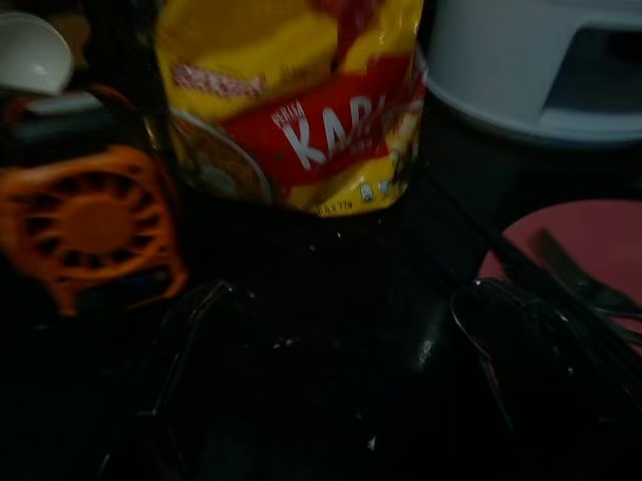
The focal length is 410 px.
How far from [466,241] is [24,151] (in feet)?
0.767

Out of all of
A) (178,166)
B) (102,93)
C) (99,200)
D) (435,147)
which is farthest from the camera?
(435,147)

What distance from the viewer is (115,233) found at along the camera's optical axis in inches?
6.90

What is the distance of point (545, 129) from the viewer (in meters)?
0.344

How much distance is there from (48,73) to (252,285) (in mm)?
305

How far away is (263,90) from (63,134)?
0.307 feet

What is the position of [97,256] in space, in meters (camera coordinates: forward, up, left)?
(0.179, -0.008, 0.101)

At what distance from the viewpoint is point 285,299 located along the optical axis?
0.219 meters

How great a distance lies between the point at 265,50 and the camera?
209 mm

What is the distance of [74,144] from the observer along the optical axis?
0.167 metres

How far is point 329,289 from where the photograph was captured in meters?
0.225

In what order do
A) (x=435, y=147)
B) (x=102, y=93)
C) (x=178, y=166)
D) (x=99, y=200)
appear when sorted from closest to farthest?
1. (x=99, y=200)
2. (x=102, y=93)
3. (x=178, y=166)
4. (x=435, y=147)

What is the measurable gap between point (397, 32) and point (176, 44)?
0.380ft

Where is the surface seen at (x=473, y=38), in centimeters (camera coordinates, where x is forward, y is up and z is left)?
(33.8, 16.6, -12.4)

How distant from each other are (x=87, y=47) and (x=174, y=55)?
297 mm

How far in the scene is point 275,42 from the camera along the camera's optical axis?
0.209 metres

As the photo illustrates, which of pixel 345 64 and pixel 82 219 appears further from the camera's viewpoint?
pixel 345 64

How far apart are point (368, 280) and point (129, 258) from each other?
0.406 feet

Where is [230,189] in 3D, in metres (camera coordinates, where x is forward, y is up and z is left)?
(0.257, 0.030, 0.060)

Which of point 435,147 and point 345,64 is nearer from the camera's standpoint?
point 345,64

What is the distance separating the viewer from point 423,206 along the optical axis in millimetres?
282

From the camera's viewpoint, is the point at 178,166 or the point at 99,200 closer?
the point at 99,200

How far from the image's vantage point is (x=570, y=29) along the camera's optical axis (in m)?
0.291
